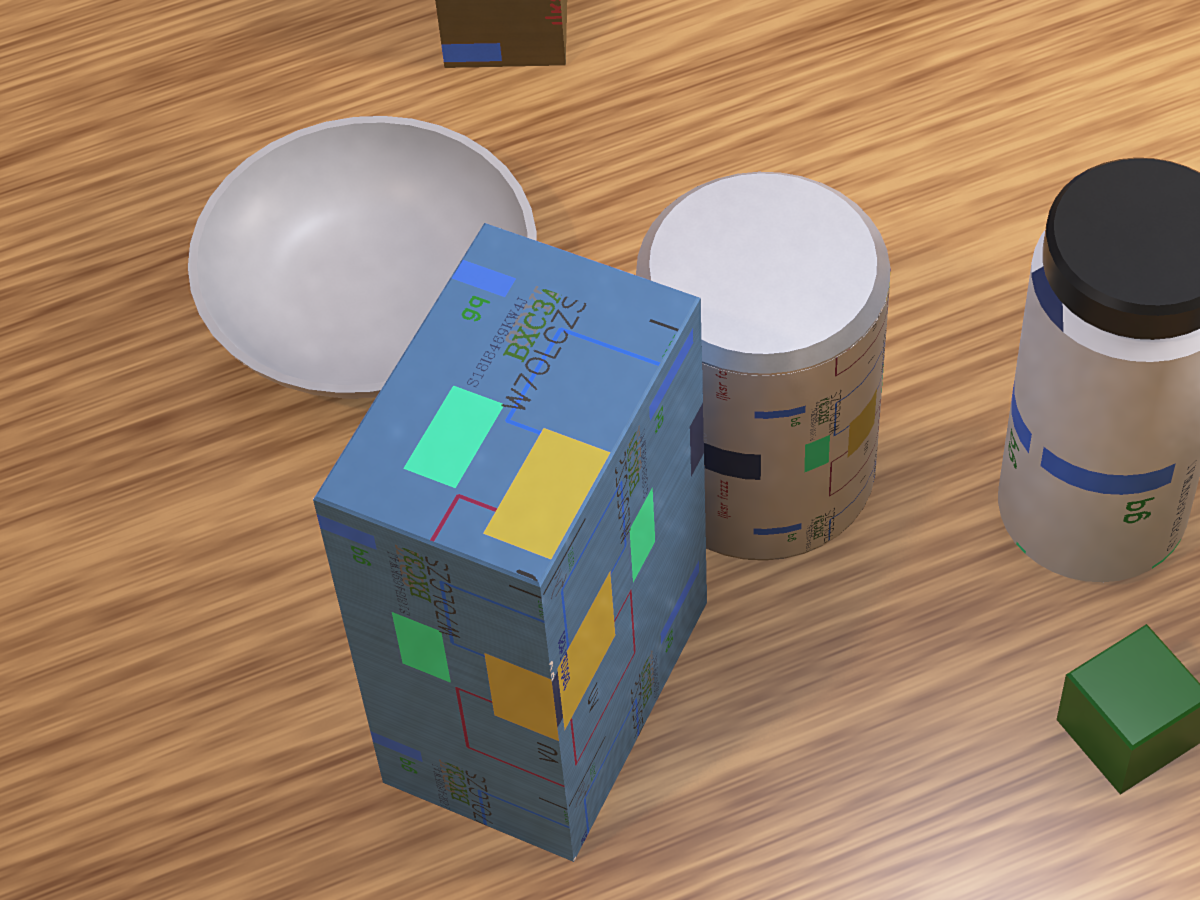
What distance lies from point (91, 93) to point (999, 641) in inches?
15.29

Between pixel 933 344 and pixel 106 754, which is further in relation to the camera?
pixel 933 344

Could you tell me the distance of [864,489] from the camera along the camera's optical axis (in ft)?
2.765

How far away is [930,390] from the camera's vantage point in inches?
34.72

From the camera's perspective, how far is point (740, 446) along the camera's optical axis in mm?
791

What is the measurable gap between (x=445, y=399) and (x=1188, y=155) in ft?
1.163

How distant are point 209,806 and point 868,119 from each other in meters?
0.339

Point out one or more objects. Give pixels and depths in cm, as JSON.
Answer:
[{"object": "box", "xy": [524, 535], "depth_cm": 66.8}, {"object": "can", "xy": [780, 354], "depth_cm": 75.8}]

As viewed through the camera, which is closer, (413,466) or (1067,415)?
(413,466)

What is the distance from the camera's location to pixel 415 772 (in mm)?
792

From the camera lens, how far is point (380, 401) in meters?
0.693

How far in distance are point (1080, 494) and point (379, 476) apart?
0.229 meters

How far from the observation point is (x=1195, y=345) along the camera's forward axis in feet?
2.410

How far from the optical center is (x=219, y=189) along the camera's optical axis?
90.7cm

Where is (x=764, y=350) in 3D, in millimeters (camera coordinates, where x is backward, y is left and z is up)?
(-759, -47, 28)

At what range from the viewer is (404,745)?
2.556 ft

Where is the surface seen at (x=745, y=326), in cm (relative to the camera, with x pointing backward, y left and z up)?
(-76.4, -4.2, 3.5)
